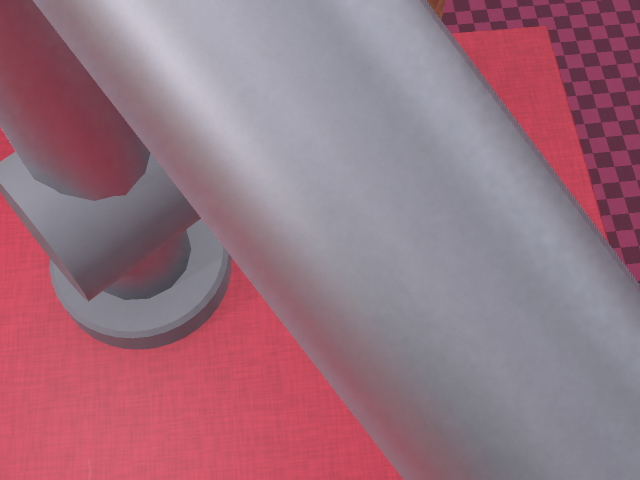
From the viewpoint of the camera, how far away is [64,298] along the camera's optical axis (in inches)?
26.11

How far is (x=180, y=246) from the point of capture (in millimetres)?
643

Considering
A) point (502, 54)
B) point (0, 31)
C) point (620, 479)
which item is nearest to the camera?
point (620, 479)

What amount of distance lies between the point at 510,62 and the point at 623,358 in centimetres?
65.3

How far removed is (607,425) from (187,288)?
1.651 ft

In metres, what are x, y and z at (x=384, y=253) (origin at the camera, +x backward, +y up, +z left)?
(-0.193, -0.003, -0.015)

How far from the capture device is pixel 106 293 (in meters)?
0.665

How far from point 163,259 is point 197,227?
0.236 feet

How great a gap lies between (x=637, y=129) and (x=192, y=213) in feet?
3.878

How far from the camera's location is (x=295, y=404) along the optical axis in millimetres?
663

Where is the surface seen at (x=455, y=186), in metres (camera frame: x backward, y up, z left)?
(-0.194, 0.012, -0.031)

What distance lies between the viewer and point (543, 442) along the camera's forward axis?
0.638ft

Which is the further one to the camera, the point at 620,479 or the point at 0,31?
the point at 0,31

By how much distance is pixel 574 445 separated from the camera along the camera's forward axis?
0.637 ft

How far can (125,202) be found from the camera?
53.9 cm

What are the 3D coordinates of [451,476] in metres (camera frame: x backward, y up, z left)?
(-0.205, -0.057, -0.032)

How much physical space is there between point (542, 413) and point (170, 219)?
40.4 cm

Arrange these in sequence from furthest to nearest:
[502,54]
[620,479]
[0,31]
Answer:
1. [502,54]
2. [0,31]
3. [620,479]

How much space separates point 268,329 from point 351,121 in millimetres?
512

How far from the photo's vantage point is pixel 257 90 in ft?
0.626

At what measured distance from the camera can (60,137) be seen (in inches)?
18.85

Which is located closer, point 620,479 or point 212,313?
point 620,479
